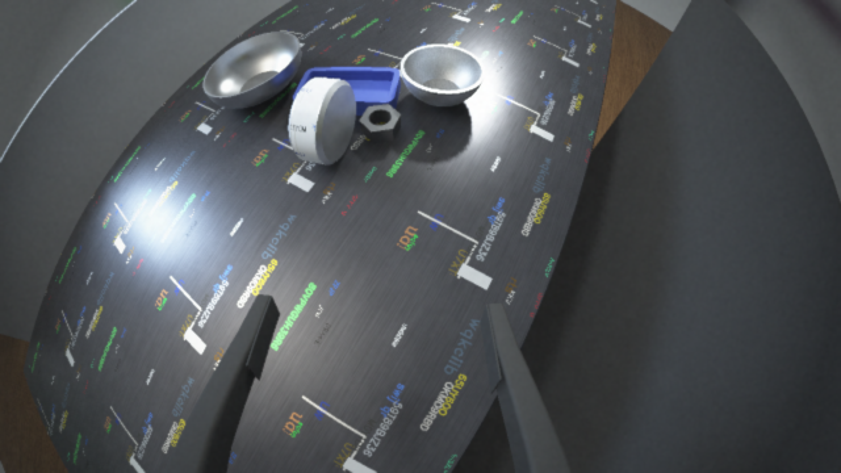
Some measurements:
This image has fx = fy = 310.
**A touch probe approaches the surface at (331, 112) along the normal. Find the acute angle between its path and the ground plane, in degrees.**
1 degree

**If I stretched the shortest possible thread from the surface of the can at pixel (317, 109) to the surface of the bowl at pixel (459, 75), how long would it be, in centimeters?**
5.8 cm

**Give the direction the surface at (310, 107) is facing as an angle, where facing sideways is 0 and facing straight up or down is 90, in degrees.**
65 degrees

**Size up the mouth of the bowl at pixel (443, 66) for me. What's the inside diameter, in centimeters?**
8.9 cm

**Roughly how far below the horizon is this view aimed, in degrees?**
68 degrees

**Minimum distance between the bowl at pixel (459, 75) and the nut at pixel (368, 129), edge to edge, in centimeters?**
2.7 cm

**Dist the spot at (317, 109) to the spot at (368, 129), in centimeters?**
7.5 cm

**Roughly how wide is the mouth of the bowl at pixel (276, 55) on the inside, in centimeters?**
13.7 cm

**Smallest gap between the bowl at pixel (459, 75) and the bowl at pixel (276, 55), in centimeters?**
13.4 cm

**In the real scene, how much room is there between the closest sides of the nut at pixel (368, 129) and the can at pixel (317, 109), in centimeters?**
0.6 cm

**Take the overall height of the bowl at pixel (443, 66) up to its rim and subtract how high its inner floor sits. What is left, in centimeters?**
3.8 cm

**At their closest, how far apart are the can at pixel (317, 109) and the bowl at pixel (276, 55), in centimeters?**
7.5 cm

